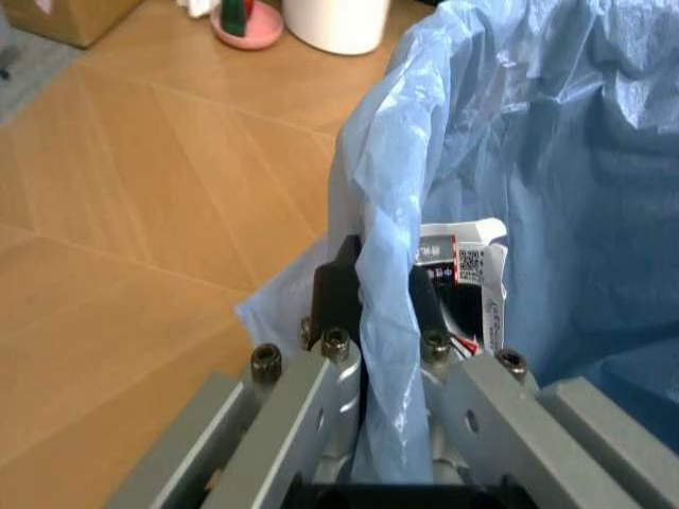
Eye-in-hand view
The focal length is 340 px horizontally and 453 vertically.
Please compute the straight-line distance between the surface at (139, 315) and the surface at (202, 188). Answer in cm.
23.6 cm

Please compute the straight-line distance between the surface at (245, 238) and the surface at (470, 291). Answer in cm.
53.5 cm

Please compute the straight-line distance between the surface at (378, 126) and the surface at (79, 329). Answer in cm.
58.1 cm

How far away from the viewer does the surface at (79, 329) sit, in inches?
20.0 in

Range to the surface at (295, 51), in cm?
102.8 cm

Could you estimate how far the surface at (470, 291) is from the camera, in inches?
6.8 in

